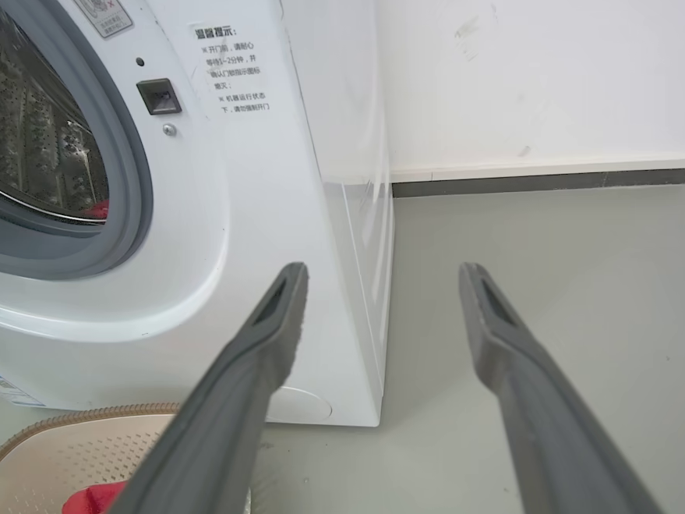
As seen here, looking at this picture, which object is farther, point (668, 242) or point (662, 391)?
point (668, 242)

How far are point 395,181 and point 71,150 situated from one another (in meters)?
0.643

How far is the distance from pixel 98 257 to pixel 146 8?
245mm

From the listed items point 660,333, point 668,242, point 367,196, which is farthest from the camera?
point 668,242

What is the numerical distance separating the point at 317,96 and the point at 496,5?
61.8cm

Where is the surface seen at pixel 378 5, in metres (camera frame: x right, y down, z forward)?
(0.066, -0.473, 0.704)

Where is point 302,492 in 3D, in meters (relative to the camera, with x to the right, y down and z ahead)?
(-0.053, 0.312, 0.514)

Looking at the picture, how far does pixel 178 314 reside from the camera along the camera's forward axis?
0.408 meters

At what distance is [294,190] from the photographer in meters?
0.273

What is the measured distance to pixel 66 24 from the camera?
0.241m

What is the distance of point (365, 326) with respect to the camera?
421 mm

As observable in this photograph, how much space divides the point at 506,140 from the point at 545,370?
0.874m

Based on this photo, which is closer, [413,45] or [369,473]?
[369,473]

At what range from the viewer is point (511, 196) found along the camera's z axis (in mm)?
910

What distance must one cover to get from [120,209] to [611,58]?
869 mm

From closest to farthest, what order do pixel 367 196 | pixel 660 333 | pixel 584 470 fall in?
pixel 584 470 < pixel 367 196 < pixel 660 333

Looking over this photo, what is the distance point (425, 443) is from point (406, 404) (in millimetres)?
64

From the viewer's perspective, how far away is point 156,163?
0.988 feet

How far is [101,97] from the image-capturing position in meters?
0.266

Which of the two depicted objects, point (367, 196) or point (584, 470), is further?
point (367, 196)

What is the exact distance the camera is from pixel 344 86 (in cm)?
35.8

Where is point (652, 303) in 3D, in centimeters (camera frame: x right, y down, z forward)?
(54.0, 8.2, 61.9)

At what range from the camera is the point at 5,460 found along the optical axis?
46.4 cm
